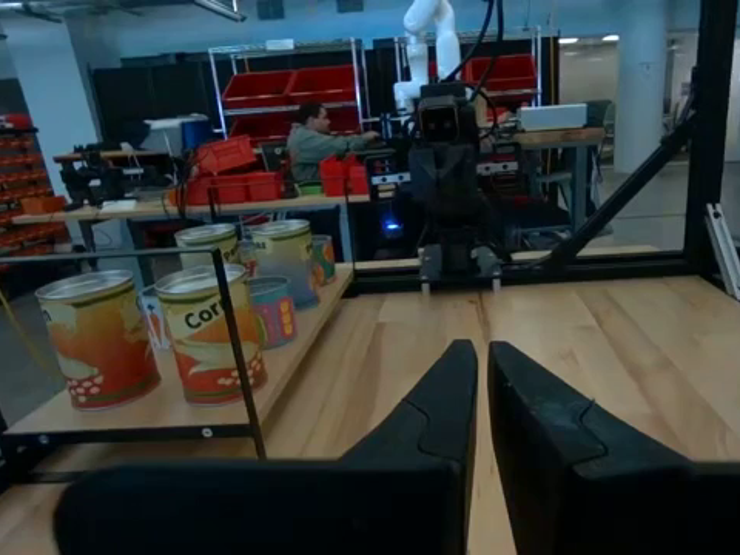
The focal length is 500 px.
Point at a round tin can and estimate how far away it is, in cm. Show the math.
Pixel: (281, 238)
Edges: (258, 268), (311, 262)
Size in the image = √((311 - 258)² + (268 - 262)²) = 53 px
True size ≈ 5.9 cm
Distance from the camera = focal length · true size / size in the image = 500 · 5.9 / 53 = 55.7 cm
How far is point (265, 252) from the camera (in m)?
0.554
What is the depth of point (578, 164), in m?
2.544
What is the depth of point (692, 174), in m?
0.725
